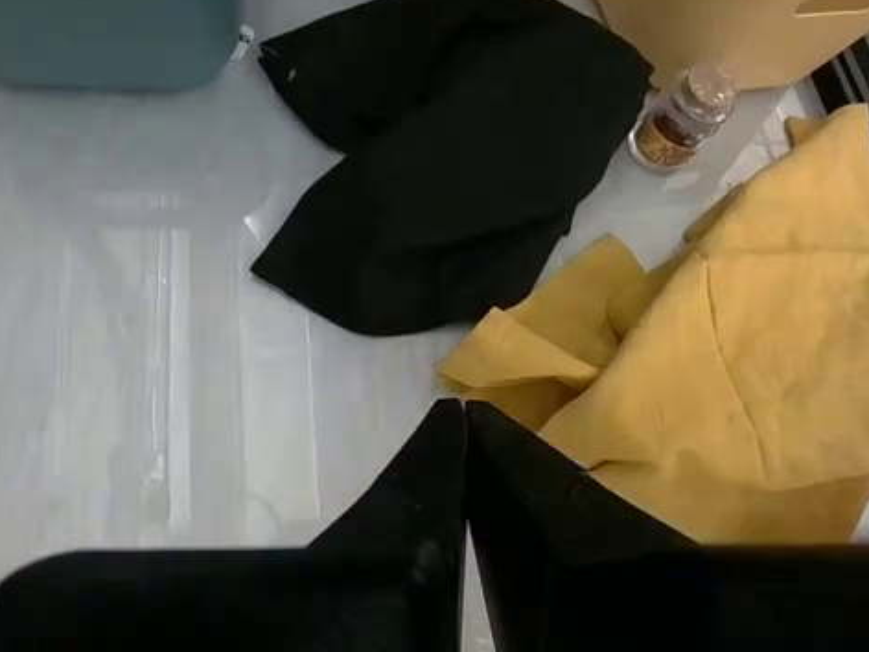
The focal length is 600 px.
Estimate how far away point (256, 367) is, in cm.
29.5
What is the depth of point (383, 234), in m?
0.30
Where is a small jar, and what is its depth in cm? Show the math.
Pixel: (689, 109)
Opposite edges: (658, 96), (704, 139)
Size in the image = √((704 − 658)² + (139 − 96)²) = 63 px
Physical size ≈ 3.7 cm
Depth = focal length × physical size / size in the image = 600 × 3.7 / 63 = 35.2 cm
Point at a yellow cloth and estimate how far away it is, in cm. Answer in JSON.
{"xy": [702, 374], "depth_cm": 28.0}
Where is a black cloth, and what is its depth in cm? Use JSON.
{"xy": [472, 89], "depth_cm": 31.6}
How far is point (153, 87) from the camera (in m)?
0.33
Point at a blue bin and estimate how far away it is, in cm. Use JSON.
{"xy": [52, 37], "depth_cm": 28.5}
